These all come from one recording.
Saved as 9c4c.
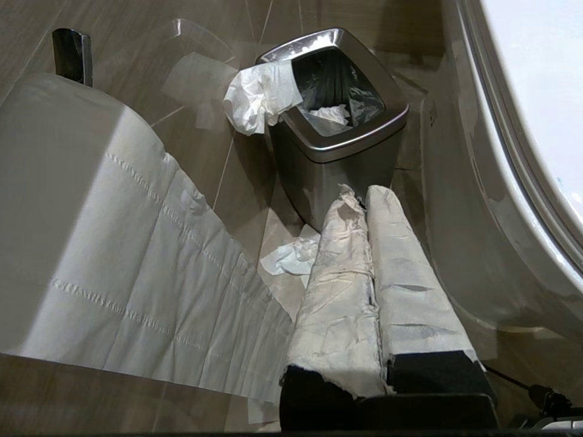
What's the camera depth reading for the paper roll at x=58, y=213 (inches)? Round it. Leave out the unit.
6
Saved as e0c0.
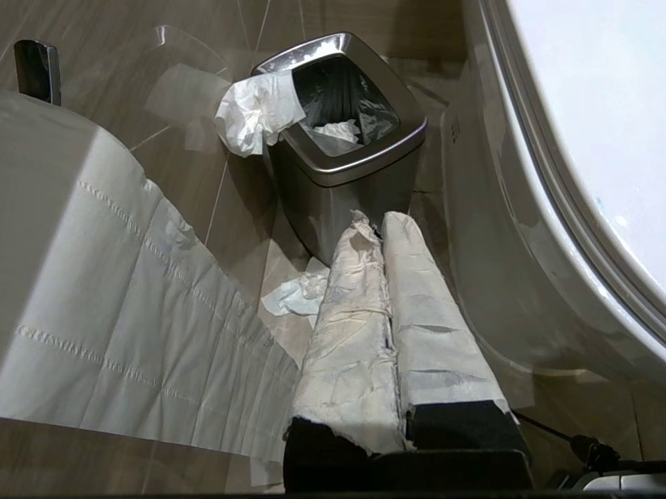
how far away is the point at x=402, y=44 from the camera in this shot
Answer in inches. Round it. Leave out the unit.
39
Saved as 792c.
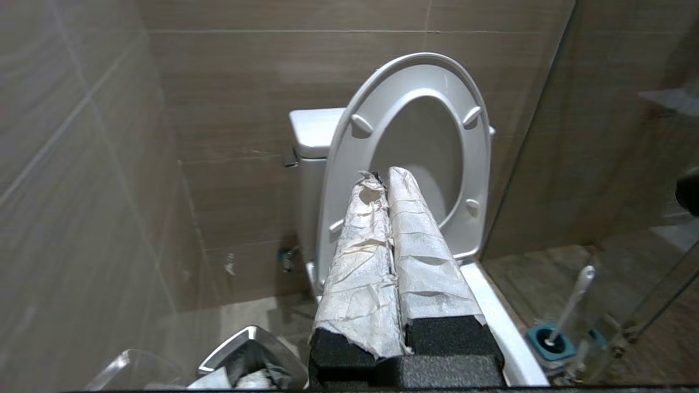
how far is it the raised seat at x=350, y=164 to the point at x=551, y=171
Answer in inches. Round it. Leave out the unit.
35
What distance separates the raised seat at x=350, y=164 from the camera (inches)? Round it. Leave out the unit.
25
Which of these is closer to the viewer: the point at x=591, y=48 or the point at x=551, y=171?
point at x=591, y=48
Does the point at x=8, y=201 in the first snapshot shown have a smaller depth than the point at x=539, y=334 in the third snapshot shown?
yes
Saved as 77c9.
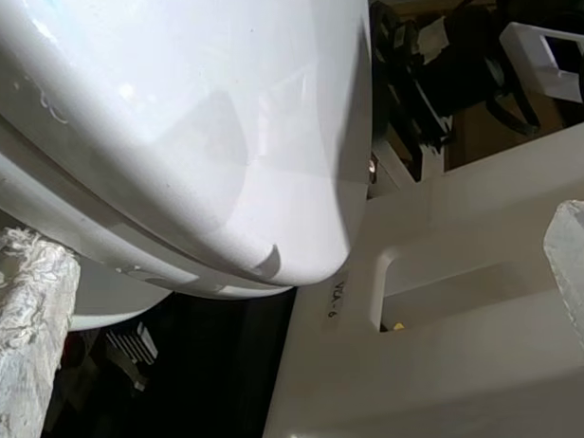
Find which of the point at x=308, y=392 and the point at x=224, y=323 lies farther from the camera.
point at x=224, y=323
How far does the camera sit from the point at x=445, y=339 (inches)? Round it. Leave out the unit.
11
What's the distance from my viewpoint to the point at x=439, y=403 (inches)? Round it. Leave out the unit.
10
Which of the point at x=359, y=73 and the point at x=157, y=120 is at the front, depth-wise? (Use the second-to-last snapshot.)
point at x=157, y=120
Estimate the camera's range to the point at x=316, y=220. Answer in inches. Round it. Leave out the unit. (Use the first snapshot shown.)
29
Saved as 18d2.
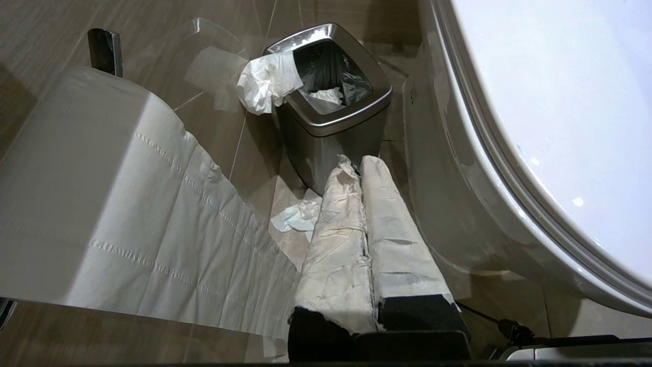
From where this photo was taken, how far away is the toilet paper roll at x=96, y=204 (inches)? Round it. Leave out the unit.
5
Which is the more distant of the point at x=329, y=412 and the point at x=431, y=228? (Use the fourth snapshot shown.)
point at x=431, y=228
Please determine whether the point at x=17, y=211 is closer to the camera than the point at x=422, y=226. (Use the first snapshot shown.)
yes
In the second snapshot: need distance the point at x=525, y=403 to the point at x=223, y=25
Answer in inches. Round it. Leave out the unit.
26
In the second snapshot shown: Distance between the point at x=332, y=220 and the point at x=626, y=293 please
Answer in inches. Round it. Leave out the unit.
15
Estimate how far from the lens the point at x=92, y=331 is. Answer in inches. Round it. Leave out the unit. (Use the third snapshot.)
15
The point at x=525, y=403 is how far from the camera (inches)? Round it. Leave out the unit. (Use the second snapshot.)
27
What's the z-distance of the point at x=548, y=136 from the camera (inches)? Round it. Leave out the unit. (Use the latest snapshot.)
13
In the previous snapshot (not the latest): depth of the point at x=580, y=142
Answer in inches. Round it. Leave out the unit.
12
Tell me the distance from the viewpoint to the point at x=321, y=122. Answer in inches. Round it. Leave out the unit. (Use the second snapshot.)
29
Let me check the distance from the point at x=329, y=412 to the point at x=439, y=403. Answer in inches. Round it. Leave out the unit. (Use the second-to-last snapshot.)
2
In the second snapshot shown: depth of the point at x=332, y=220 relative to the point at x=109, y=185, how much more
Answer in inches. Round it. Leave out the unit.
18
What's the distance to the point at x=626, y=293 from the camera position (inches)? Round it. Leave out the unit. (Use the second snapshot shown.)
12
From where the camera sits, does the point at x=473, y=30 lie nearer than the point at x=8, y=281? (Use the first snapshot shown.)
no
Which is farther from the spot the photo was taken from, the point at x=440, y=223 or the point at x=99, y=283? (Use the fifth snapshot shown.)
point at x=440, y=223
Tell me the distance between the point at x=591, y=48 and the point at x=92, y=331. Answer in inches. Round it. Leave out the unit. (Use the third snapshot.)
49
